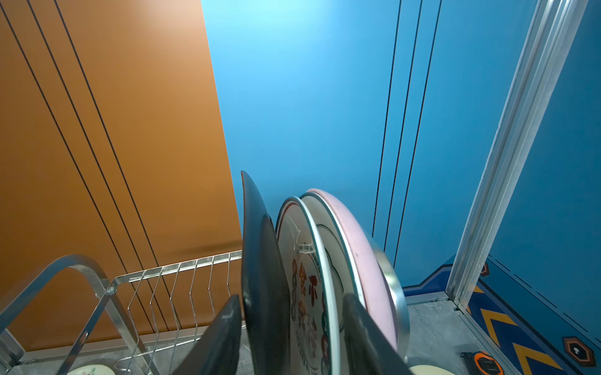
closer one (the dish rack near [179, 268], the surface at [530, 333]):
The dish rack near [179, 268]
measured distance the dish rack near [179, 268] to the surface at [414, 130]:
49 cm
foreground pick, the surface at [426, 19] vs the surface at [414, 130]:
The surface at [426, 19]
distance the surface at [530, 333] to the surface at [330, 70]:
67 cm
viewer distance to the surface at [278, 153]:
43 cm
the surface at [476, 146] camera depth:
49 cm
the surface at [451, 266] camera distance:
64 cm
